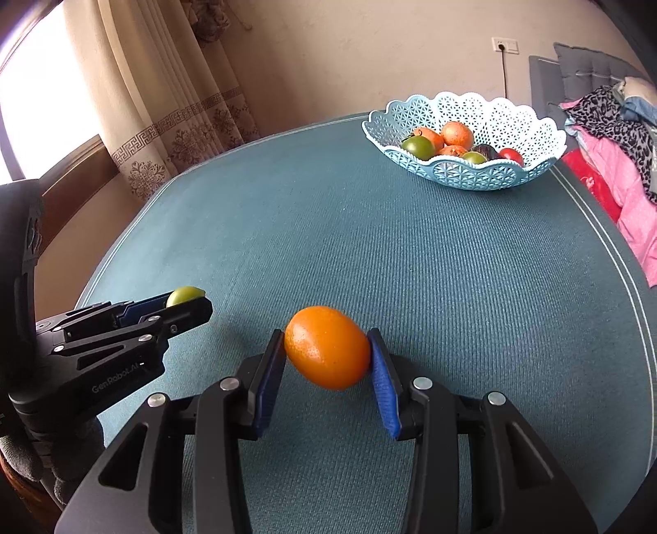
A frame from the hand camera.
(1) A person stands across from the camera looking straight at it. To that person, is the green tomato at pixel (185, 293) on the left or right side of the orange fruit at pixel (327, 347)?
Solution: right
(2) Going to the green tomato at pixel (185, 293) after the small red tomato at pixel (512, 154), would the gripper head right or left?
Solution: left
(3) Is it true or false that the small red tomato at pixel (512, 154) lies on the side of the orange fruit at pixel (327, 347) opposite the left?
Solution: true
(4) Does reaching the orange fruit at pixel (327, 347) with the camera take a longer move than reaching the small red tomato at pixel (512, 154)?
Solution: no
